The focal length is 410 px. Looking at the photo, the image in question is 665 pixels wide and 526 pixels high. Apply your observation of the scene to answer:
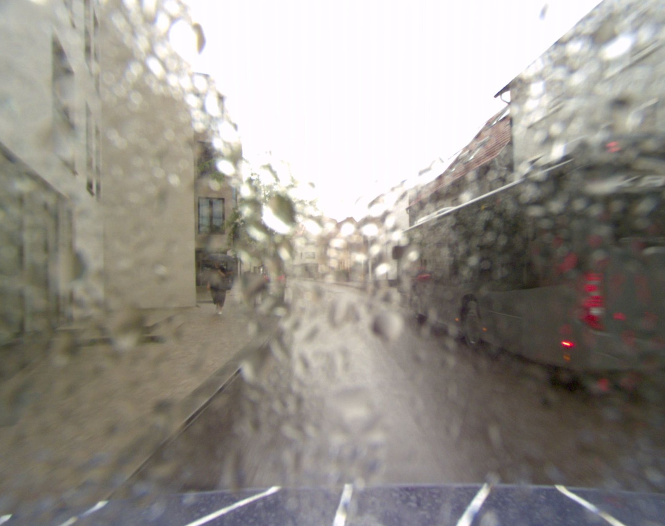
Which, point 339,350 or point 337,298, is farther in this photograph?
point 337,298

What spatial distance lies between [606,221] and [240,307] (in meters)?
15.0

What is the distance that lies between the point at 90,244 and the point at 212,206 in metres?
15.3

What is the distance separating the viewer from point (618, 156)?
4321mm

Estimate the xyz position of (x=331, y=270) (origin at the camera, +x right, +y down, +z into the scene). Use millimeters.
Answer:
(-4, 1300, 67972)

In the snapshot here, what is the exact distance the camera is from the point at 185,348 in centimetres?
877

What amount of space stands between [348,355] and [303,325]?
15.5 ft

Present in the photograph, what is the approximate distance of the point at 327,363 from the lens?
24.5ft

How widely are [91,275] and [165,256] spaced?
286 cm

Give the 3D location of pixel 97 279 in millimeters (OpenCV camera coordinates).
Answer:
(-7230, 536, 13015)

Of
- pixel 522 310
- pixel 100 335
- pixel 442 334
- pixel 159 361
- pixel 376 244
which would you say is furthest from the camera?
pixel 376 244

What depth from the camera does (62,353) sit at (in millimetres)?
7897

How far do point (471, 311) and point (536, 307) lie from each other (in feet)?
7.56

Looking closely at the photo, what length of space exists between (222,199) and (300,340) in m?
19.2

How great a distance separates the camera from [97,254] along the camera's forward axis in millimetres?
12402

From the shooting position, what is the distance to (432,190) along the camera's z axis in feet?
81.8

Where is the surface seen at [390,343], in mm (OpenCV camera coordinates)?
(1299, 1812, 9073)

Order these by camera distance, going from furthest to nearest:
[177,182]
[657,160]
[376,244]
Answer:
[376,244] → [177,182] → [657,160]

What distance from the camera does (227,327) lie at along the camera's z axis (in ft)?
38.4

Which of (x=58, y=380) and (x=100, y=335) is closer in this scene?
(x=58, y=380)

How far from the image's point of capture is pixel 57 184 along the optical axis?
28.5ft

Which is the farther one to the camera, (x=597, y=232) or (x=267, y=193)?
(x=267, y=193)

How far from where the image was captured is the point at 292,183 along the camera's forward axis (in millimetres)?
18035
